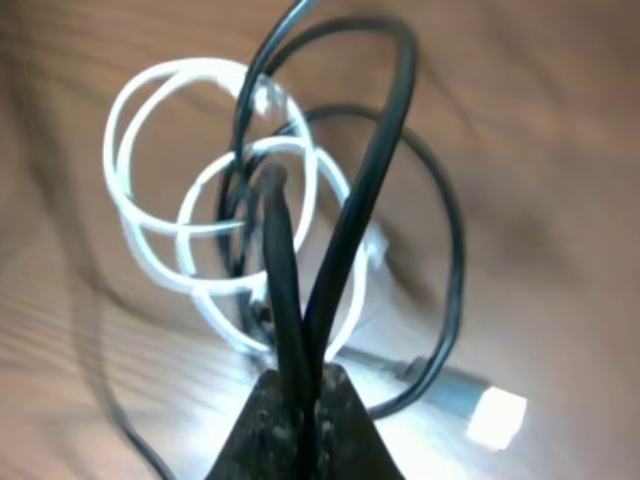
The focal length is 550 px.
[request] Which is further into the scene, the surface at (43, 372) or the surface at (262, 126)? Reply in plain English.
[reply] The surface at (43, 372).
[request] depth from camera for the surface at (411, 145)
No need to be exact. Reply in plain English.
[reply] The depth is 11 inches.
[request] Who's closer to the camera, the surface at (574, 294) or the surface at (5, 475)? Reply in plain English.
[reply] The surface at (574, 294) is in front.
